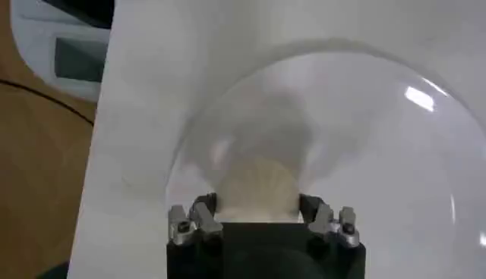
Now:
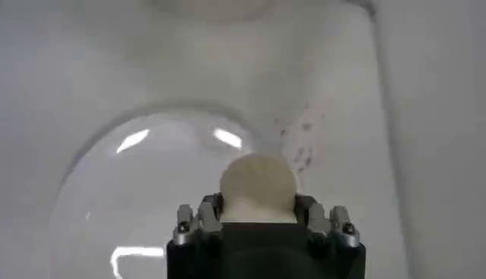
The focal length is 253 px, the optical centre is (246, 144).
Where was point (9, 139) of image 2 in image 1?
[133, 75]
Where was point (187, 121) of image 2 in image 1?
[347, 92]
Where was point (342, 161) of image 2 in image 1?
out of view
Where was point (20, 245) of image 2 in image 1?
[129, 200]
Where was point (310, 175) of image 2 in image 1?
out of view
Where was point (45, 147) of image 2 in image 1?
[170, 92]
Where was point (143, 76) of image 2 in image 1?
[298, 19]
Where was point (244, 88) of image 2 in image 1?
[432, 59]
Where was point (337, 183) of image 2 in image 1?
out of view
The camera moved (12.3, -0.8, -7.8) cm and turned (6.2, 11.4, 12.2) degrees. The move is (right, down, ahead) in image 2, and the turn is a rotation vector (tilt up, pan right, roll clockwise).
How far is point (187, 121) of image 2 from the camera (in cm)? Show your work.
Same point in image 1: (347, 92)
Lens distortion: small
Corrected for the turn = (347, 92) rotated by (-6.2, -11.4, -12.2) degrees = (282, 108)
Shift in x = 282 − 187 = 95 px
Pixels from centre = 282 − 246 = 36 px
Depth = (focal length × move right − pixels from centre × move ahead) / shift = (253 × 12.3 − 36 × (-7.8)) / 95 = (3111.9 − (-280.8)) / 95 = 3392.7 / 95 = 35.7 cm
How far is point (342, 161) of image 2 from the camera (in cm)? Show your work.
Same point in image 1: out of view, so can't triangulate
Depth ≈ 39.4 cm
